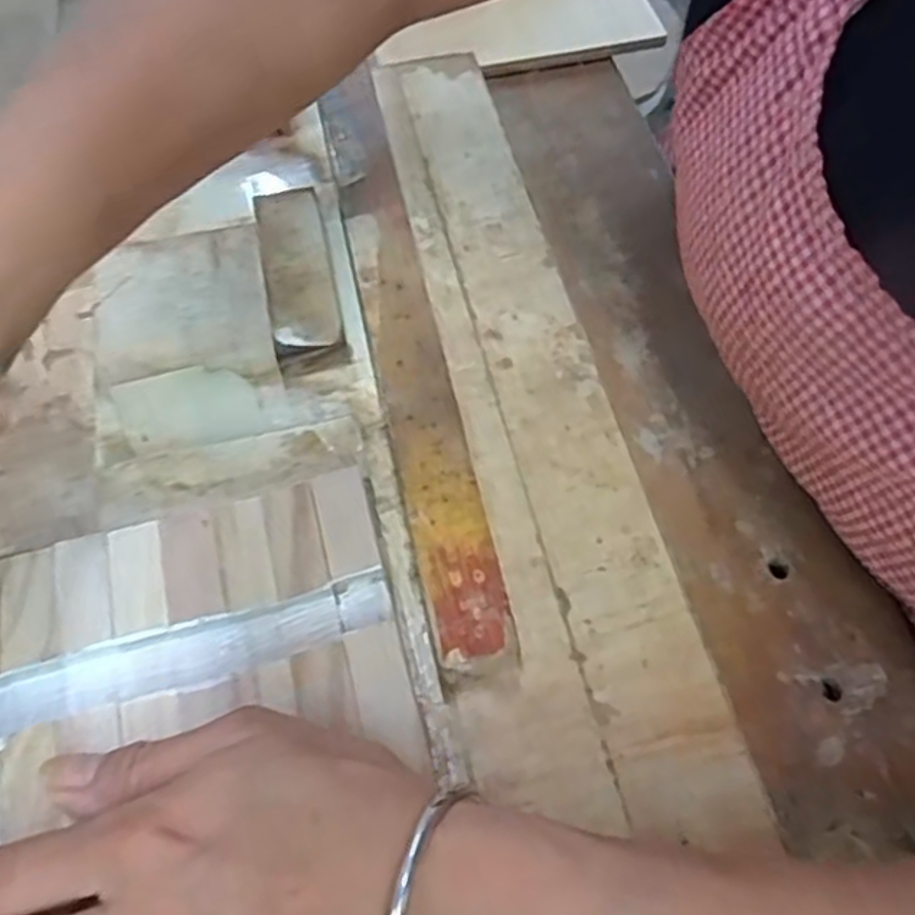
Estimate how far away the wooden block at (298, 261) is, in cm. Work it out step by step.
Edges: (284, 190), (312, 353)
True size: about 7.3 cm
Size in pixels = sqrt((312 - 284)^2 + (353 - 190)^2) = 165 px
Focal length: about 870 px
Depth = focal length * true size / size in pixels = 870 * 7.3 / 165 = 38.5 cm
